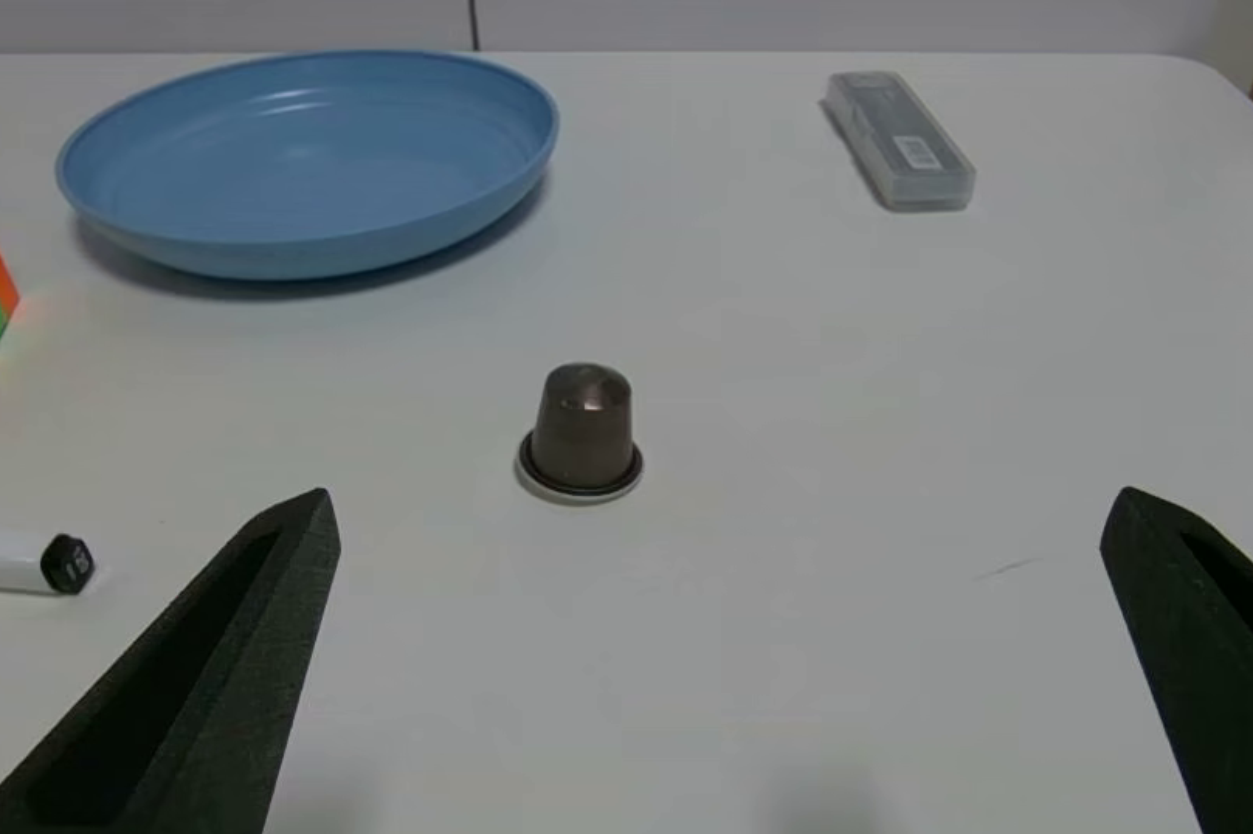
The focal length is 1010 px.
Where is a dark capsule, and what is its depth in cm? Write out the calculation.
Location: (579, 431)
Edges: (579, 363), (579, 501)
Apparent size = 501 - 363 = 138 px
Physical size ≈ 3.8 cm
Depth = focal length × physical size / apparent size = 1010 × 3.8 / 138 = 27.8 cm
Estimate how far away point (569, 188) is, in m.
0.43
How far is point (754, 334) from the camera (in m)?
0.35
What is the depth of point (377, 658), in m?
0.24
